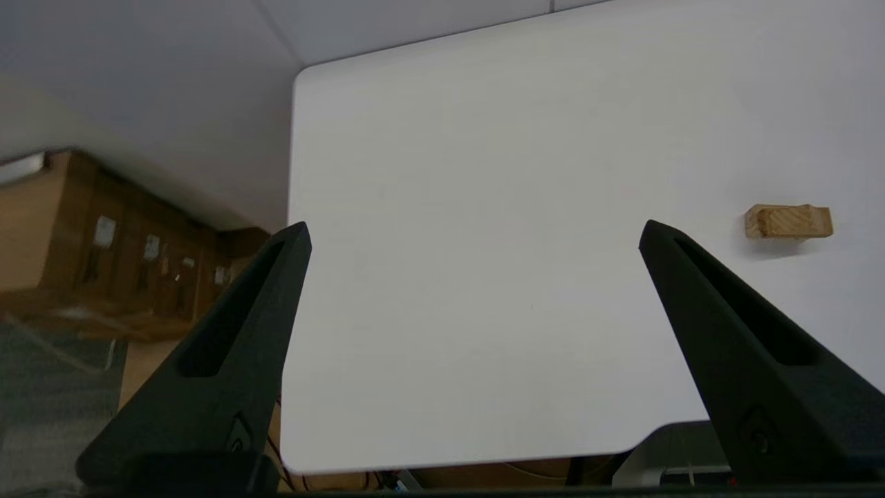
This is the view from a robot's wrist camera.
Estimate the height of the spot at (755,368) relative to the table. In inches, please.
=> 17.4 in.
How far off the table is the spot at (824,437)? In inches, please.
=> 17.9 in.
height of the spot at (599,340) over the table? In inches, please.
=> 0.0 in.
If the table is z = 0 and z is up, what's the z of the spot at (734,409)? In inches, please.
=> 17.1 in.
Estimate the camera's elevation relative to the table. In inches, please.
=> 21.0 in.
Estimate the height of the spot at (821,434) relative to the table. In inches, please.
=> 17.9 in.
